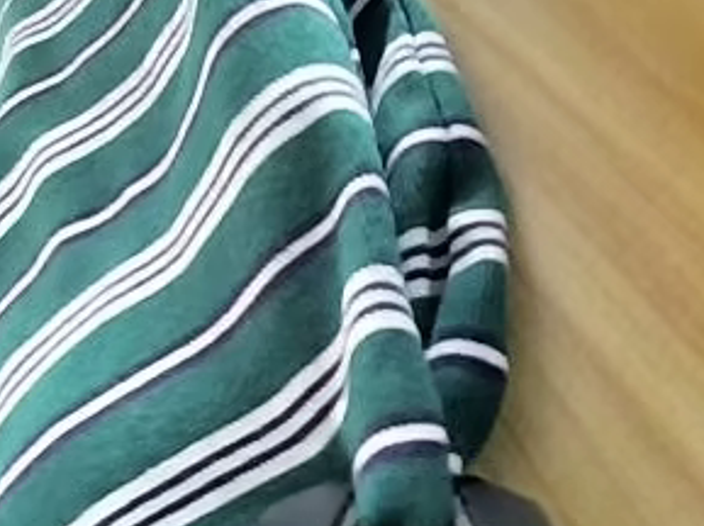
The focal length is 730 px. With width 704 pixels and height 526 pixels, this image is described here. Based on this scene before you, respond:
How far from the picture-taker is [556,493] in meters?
0.086

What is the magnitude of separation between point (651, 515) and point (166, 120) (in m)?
0.104

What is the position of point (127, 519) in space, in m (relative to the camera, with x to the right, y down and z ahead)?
(-0.031, 0.035, 0.099)

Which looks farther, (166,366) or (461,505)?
(166,366)

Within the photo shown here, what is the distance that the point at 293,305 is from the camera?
0.335 ft

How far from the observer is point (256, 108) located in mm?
118

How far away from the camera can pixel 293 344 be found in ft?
0.328

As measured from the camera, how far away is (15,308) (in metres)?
0.144

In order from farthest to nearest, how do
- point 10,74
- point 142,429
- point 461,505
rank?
point 10,74, point 142,429, point 461,505

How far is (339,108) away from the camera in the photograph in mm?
111

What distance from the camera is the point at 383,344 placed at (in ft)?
0.290

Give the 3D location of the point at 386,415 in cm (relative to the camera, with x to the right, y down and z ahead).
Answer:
(0.4, 1.7, 8.3)

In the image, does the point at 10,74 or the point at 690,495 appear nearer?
the point at 690,495

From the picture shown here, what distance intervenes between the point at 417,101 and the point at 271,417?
0.051 meters

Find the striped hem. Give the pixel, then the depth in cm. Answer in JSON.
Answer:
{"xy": [395, 507], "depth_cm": 7.7}

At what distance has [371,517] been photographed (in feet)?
0.255

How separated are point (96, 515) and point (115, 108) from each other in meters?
0.083
